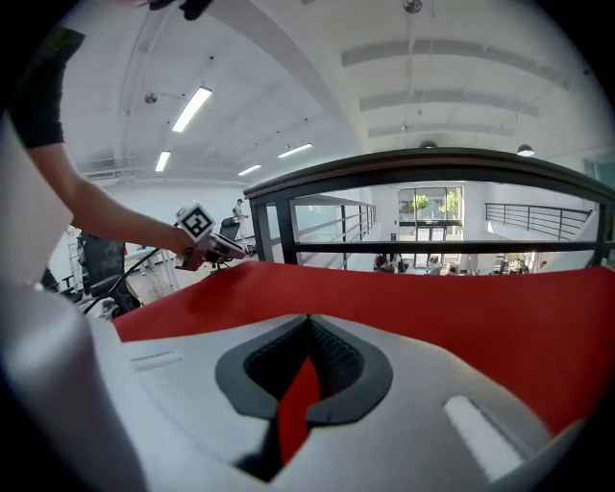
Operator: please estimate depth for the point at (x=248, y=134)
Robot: approximately 370.5 cm
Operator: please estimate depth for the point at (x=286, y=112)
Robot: approximately 306.1 cm
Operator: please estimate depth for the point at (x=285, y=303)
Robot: approximately 21.4 cm
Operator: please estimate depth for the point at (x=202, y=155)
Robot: approximately 404.2 cm
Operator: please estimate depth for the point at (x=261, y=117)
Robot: approximately 308.3 cm
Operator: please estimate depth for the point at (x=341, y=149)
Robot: approximately 433.2 cm
